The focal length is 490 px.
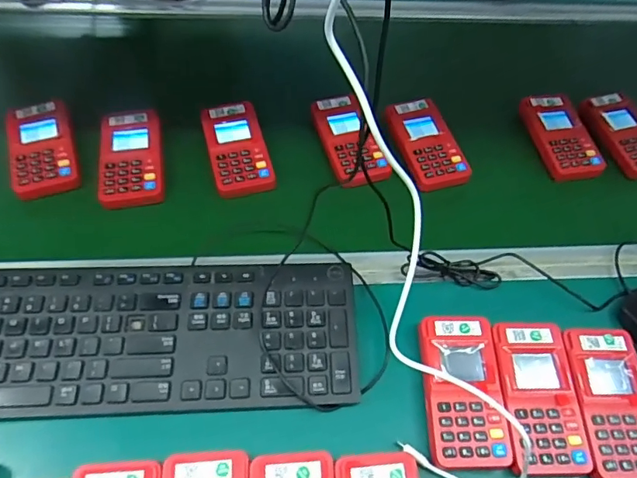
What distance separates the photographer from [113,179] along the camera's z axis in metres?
0.51

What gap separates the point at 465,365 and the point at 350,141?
0.27m

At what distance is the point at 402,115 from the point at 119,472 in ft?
1.47

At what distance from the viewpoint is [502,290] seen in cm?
46.1

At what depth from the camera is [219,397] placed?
393 mm

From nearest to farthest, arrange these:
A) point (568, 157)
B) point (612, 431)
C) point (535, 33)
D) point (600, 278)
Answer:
1. point (612, 431)
2. point (600, 278)
3. point (568, 157)
4. point (535, 33)

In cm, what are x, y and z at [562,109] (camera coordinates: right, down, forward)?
(29.6, -15.8, 58.2)

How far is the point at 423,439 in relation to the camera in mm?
388

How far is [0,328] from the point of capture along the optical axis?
1.364 feet

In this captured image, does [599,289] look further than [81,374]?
Yes

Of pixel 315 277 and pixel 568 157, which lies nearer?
pixel 315 277

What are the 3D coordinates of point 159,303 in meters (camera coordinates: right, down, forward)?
(-0.136, 0.055, 0.428)

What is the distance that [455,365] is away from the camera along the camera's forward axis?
400mm

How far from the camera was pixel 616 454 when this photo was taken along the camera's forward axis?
0.36 m

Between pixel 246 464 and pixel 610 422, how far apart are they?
284mm

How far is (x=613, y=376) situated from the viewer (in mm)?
406

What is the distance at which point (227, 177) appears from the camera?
1.700 feet

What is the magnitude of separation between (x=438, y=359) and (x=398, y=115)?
0.973ft

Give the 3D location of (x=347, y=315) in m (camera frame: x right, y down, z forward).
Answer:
(0.026, 0.067, 0.428)

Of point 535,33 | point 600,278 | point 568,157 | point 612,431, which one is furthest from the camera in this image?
point 535,33

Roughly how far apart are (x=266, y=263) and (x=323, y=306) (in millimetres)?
68

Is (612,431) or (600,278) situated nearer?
(612,431)

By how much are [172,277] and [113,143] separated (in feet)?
0.64
